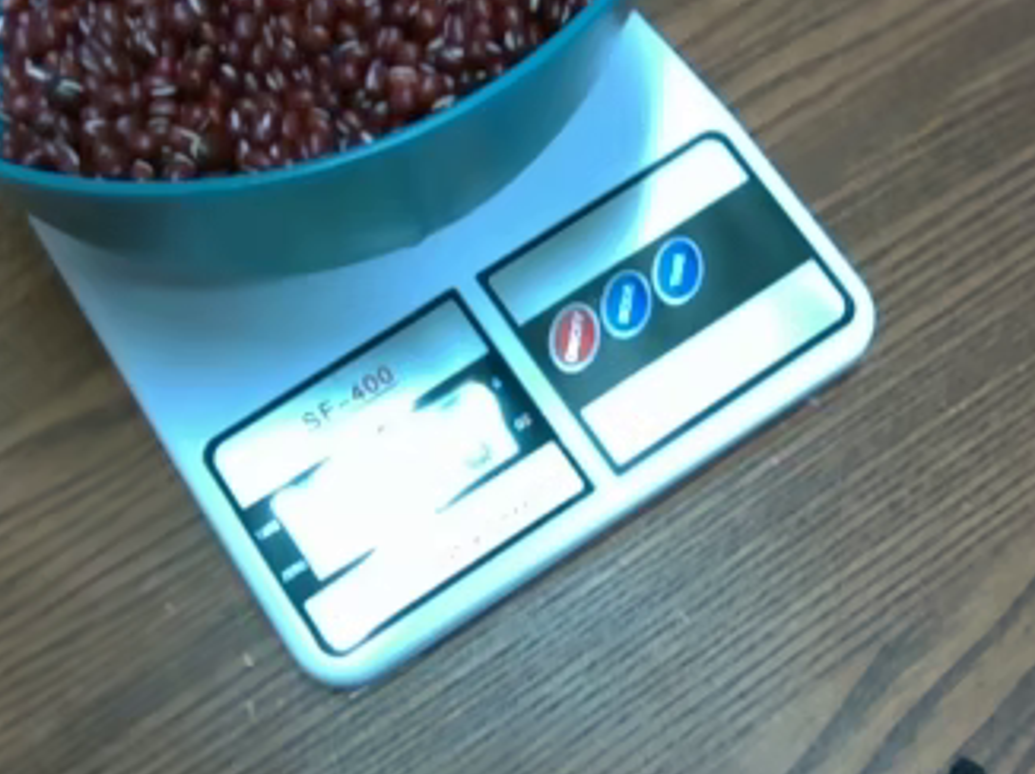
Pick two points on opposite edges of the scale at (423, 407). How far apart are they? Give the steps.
Physical span: about 15.2 cm
Edge pixels: (178, 468), (734, 118)
Span in the image = sqrt((734 - 178)^2 + (468 - 118)^2) = 657 px
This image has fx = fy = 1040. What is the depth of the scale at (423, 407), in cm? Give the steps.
Depth = focal length * physical span / span in the image = 1040 * 15.2 / 657 = 24.1 cm
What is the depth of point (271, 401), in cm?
23.2
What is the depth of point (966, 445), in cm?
23.6
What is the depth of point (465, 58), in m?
0.21
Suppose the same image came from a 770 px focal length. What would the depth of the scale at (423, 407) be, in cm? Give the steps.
Depth = focal length * physical span / span in the image = 770 * 15.2 / 657 = 17.8 cm
